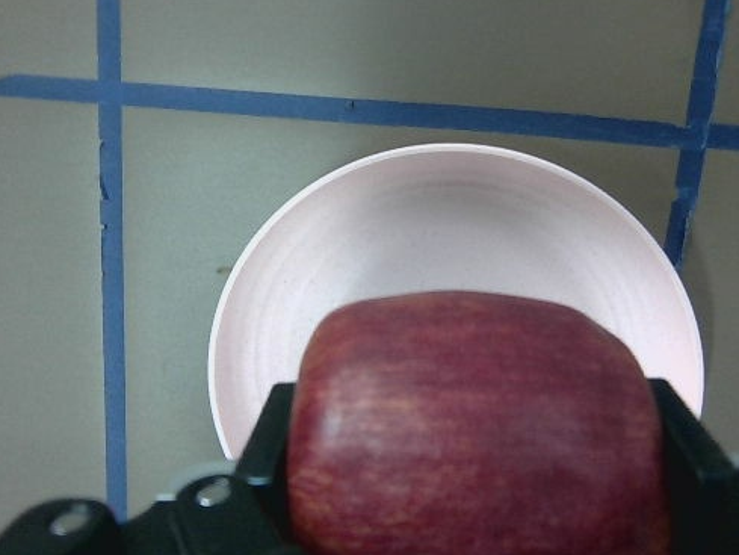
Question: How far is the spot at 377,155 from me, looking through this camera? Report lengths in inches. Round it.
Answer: 10 in

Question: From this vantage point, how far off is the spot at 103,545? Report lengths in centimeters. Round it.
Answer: 11 cm

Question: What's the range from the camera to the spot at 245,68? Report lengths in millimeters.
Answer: 289 mm

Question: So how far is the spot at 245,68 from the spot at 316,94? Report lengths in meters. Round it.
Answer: 0.03 m

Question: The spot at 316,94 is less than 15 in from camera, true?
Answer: yes

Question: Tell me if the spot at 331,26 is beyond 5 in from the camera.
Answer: yes

